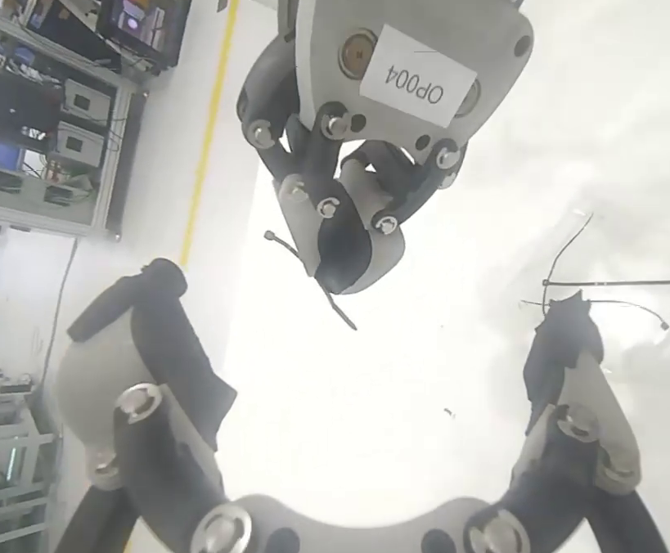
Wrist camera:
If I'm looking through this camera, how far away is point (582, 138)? About 277 mm
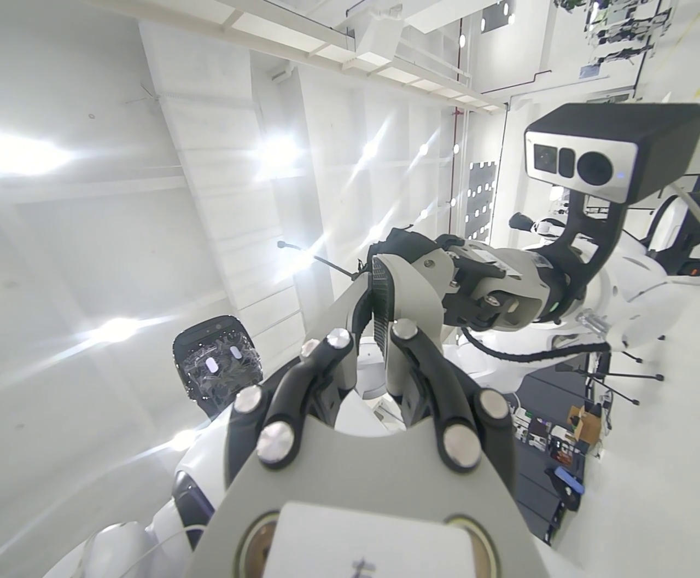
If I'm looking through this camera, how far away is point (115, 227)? About 3457 mm
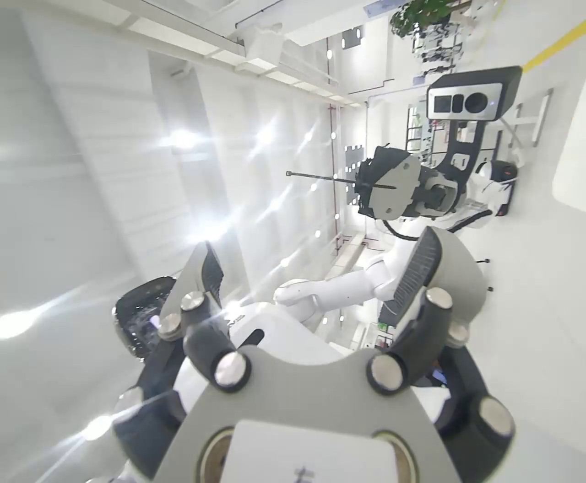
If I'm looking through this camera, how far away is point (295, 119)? About 6431 mm
